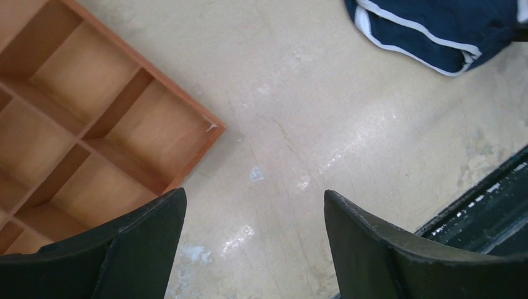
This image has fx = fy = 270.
How far would my fingertips travel in a straight line to get to the underwear at <436, 31>? approx. 11.5in
